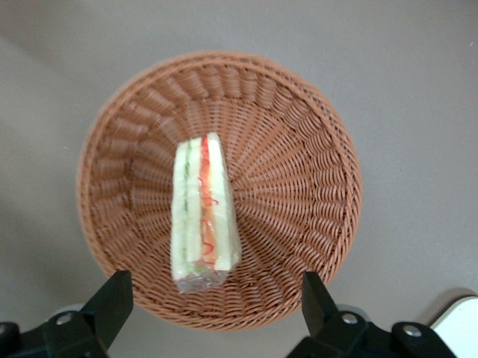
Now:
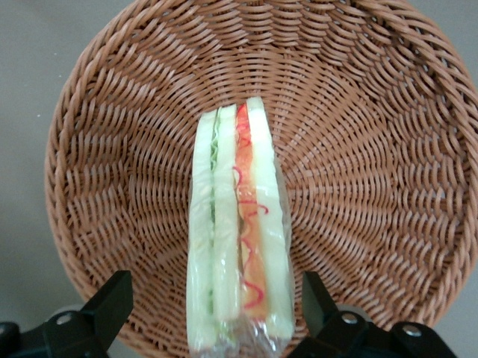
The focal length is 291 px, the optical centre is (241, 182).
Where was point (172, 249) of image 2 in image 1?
[163, 237]
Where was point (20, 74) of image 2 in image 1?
[53, 120]
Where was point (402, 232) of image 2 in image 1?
[318, 216]
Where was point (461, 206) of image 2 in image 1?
[344, 196]
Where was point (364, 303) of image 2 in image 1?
[296, 266]
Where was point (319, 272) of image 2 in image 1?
[266, 248]
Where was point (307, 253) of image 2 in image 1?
[256, 234]
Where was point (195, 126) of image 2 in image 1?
[175, 151]
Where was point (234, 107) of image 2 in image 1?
[200, 138]
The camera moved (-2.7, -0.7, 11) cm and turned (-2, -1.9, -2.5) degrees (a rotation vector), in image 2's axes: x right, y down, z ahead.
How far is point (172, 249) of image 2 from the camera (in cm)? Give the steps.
Same point in image 1: (163, 237)
Lens distortion: small
Without the rotation = (163, 237) rotated by (2, 1.9, 2.5) degrees = (172, 223)
Parallax in y = 223 - 249 = -26 px
Pixels from centre = 223 - 182 = 41 px
Depth = (focal length * move down - pixels from centre * move ahead) / parallax = (291 * (-0.7) - 41 * 11) / (-26) = (-203.7 - 451) / (-26) = -654.7 / (-26) = 25.2 cm
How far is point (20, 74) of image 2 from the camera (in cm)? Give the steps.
Same point in image 1: (53, 120)
Lens distortion: small
Without the rotation = (53, 120) rotated by (2, 1.9, 2.5) degrees = (68, 103)
Parallax in x = 68 - 20 = 48 px
Pixels from centre = 68 - 241 = -173 px
Depth = (focal length * move right - pixels from centre * move ahead) / parallax = (291 * (-2.7) - (-173) * 11) / 48 = (-785.7 - (-1903)) / 48 = 1117.3 / 48 = 23.3 cm
